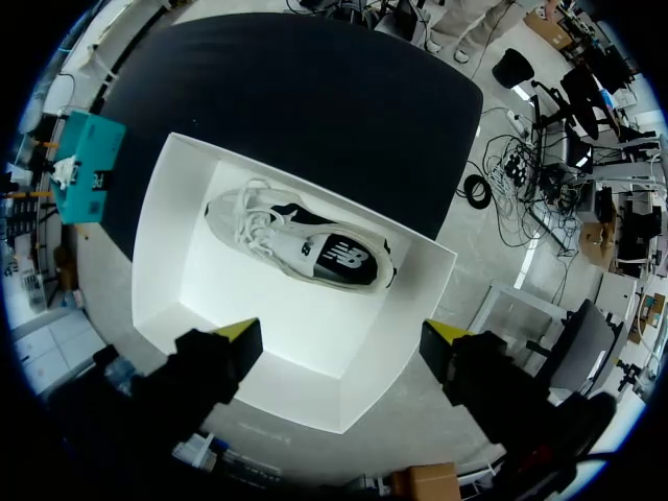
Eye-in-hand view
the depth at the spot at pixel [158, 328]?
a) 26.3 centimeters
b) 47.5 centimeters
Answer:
a
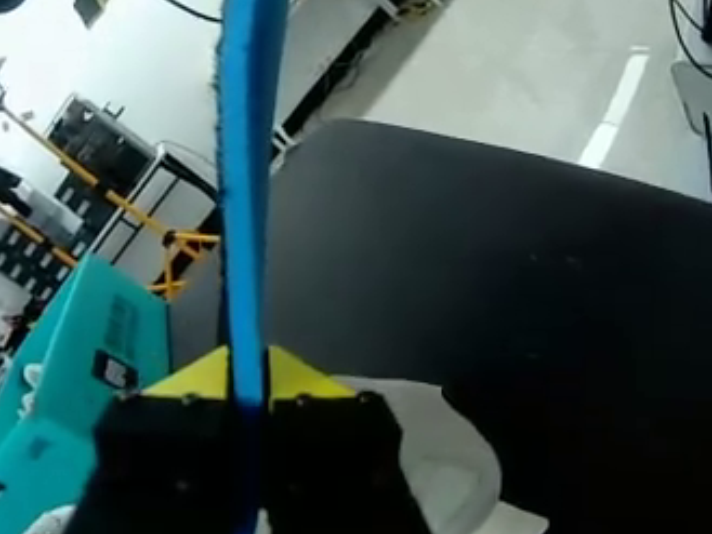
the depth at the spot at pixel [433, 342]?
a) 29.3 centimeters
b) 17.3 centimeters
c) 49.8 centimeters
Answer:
a
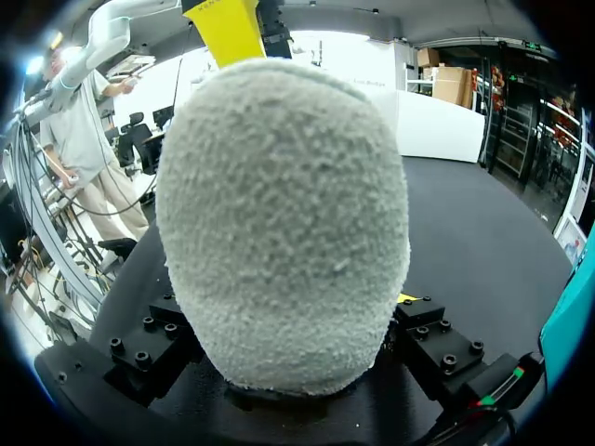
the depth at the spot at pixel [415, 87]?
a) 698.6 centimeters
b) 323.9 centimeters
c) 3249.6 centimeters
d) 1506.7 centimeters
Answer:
b
